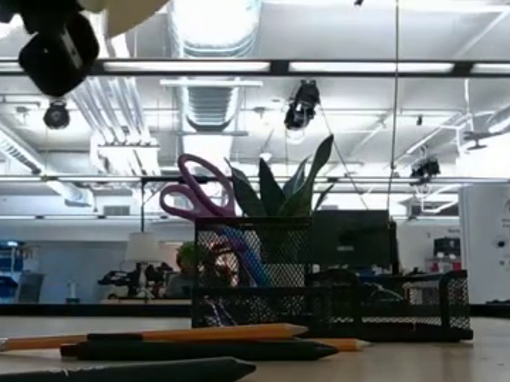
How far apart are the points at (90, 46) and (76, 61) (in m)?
0.024
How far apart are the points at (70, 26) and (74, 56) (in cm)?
2.7
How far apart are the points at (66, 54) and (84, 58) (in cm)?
1.6
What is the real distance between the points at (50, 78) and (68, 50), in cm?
2.8
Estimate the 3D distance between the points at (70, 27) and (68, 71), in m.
0.036
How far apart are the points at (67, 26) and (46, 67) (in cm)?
5.1
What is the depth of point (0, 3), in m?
0.316
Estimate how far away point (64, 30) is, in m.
0.360
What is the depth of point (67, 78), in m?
0.367
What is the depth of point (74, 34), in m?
0.390
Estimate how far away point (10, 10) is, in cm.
32.6
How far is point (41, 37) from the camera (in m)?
0.359
